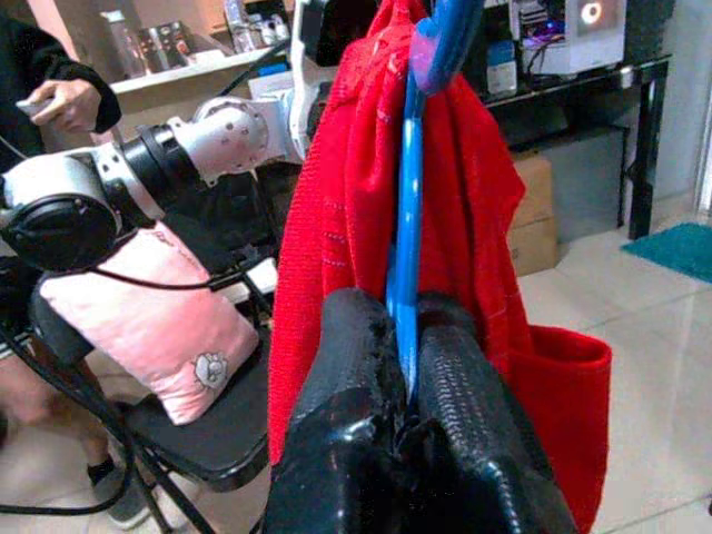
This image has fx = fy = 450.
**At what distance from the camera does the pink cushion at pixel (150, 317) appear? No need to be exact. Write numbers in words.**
Eight hundred forty-three millimetres

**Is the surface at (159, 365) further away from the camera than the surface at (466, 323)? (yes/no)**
Yes

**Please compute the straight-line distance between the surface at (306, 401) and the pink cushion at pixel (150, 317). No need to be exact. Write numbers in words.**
Eight hundred sixty-nine millimetres

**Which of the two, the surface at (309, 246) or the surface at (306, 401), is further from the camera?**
The surface at (309, 246)

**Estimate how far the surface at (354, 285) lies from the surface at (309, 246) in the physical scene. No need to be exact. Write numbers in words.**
Eighteen millimetres

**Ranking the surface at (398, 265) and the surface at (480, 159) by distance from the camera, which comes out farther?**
The surface at (480, 159)

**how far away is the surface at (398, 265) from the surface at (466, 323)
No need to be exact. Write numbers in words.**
Seventeen millimetres

